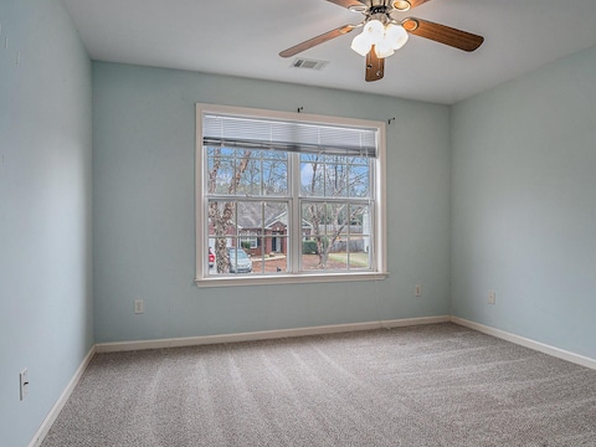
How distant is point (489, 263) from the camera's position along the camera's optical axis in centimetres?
376

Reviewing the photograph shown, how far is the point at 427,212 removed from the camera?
13.8ft

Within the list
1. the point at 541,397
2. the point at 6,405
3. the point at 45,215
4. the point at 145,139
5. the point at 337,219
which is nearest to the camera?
the point at 6,405

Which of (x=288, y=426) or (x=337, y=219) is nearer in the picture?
(x=288, y=426)

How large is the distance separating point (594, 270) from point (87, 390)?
3.75 metres

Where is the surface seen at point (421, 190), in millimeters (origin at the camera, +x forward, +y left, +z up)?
(4174, -1384, 366)

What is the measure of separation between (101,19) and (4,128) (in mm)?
1462

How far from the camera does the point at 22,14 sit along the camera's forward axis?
1716mm

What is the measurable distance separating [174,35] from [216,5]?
533 mm

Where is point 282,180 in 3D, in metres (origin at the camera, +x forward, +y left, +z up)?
(3.75, 0.16, 0.43)

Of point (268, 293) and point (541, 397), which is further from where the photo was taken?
point (268, 293)

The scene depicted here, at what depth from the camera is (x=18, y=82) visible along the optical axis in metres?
1.63

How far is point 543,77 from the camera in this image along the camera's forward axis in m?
3.25

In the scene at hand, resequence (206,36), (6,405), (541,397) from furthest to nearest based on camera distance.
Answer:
1. (206,36)
2. (541,397)
3. (6,405)

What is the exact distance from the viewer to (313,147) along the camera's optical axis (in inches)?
149

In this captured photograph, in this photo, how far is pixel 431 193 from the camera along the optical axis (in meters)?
4.22

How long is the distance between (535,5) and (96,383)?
3798mm

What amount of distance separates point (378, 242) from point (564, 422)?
7.43ft

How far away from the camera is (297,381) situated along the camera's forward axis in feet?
8.44

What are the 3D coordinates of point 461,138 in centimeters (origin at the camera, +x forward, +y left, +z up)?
(416, -181, 94)

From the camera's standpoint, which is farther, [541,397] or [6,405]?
[541,397]

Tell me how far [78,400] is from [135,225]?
145cm

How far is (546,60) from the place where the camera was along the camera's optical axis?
3138 millimetres
